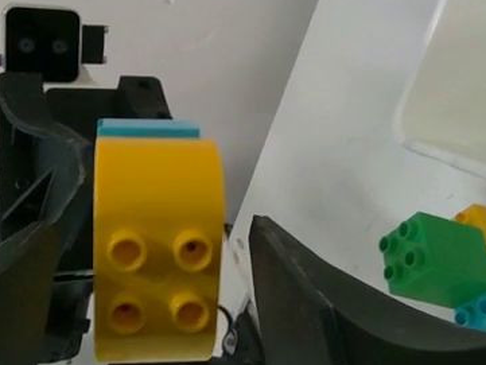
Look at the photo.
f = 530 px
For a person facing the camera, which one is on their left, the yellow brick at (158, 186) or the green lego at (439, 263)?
the green lego
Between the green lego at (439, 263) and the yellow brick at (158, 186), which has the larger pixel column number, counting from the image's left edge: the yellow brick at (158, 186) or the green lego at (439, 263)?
the green lego
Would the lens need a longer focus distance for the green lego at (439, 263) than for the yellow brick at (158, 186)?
yes
